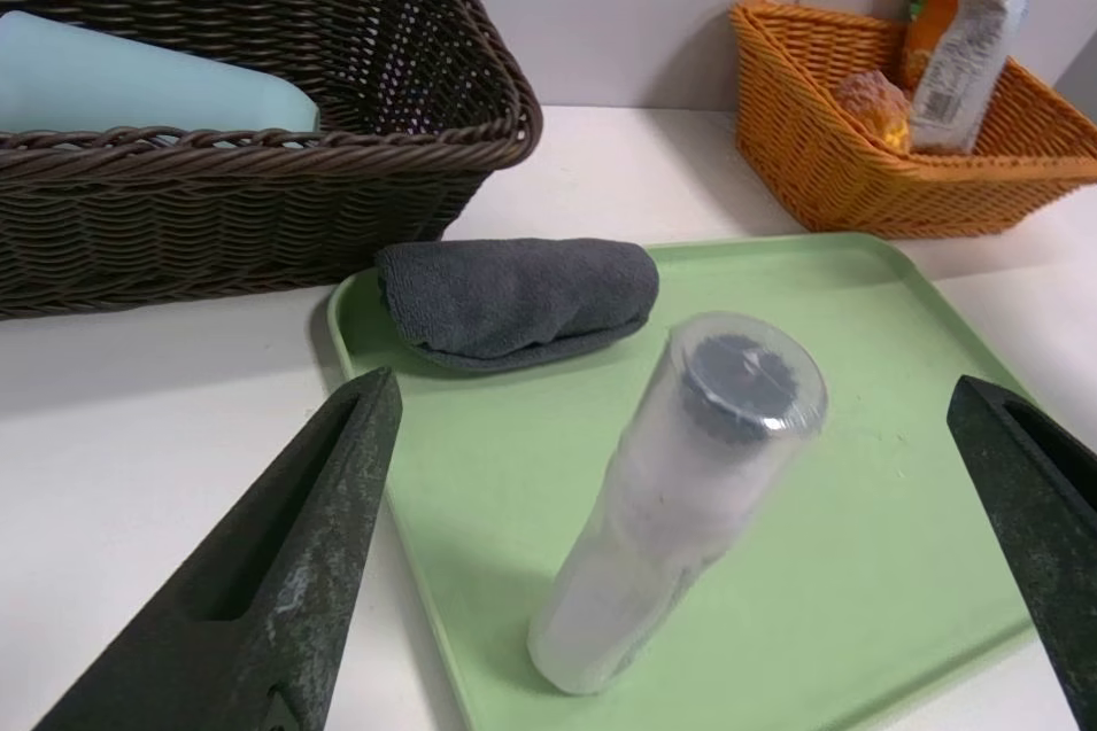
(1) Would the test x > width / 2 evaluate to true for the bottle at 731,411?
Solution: yes
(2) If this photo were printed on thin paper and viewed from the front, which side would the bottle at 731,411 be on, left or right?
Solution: right
